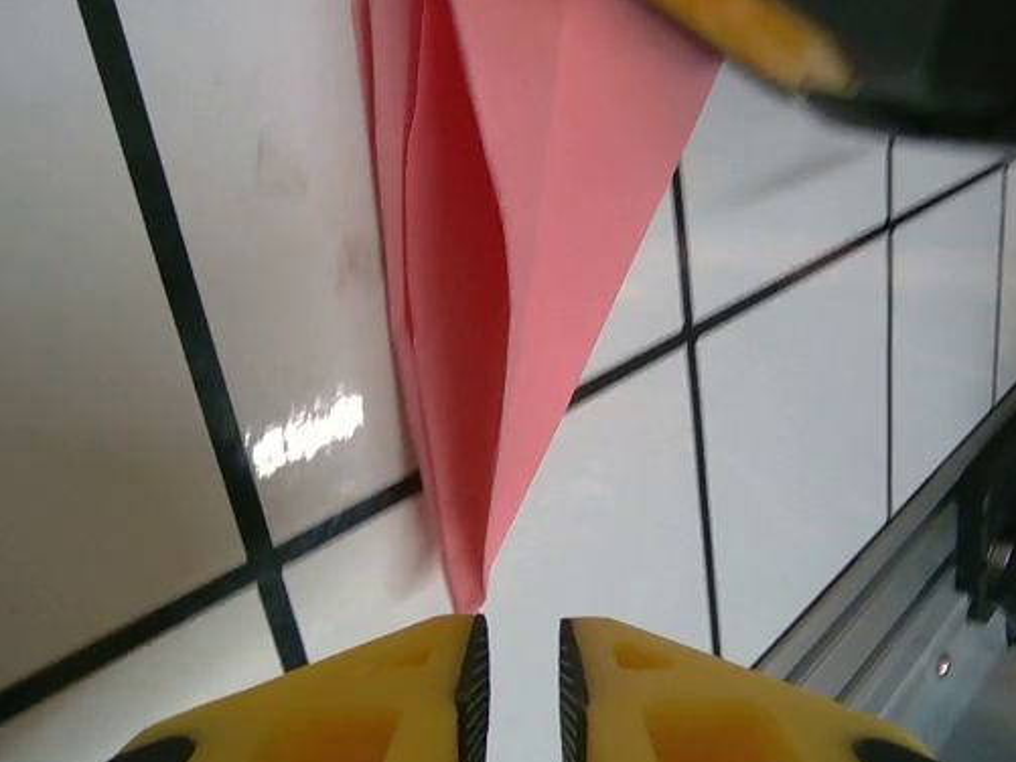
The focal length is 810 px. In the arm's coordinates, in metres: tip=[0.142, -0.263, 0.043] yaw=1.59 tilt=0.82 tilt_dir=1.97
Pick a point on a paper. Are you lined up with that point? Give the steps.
Paper: pixel (538, 100)
Where the gripper would land, going straight down: (351, 556)
Offset right in the image ≈ 0.037 m
Offset up in the image ≈ 0.068 m
Image right, in the arm's axes = (cos(yaw), sin(yaw)) = (cos(1.59), sin(1.59)) = (-0.019, 1.000)
Image up, in the arm's axes = (-sin(yaw), cos(yaw)) = (-1.000, -0.019)
Move = offset right * image right + offset up * image up = 0.037 * (-0.019, 1.000) + 0.068 * (-1.000, -0.019) = (-0.069, 0.036) m
New position = tip + move = (0.142, -0.263) + (-0.069, 0.036) = (0.073, -0.227) m
Length of the move = sqrt((-0.069)^2 + 0.036^2) = 0.078 m
Lined up (within 0.02 m)? 0.078 >= 0.02, so no
